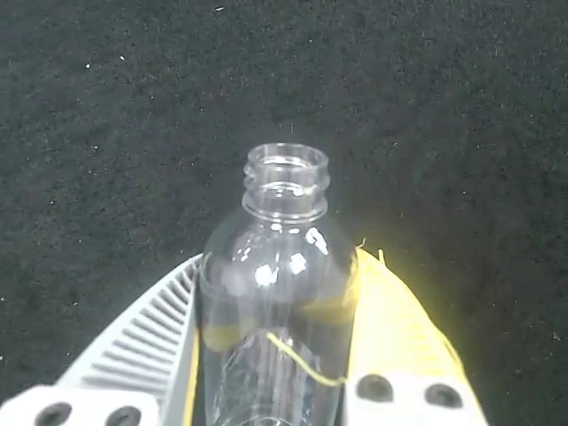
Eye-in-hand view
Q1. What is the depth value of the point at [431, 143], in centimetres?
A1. 20.1 cm.

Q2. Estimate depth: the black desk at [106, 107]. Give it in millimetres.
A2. 191 mm.

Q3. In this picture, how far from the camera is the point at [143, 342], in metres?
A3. 0.091 m.

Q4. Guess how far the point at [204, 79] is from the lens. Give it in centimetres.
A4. 19.5 cm.

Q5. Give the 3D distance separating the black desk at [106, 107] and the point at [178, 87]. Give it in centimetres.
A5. 3.5 cm.

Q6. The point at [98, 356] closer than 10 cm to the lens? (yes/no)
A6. Yes.

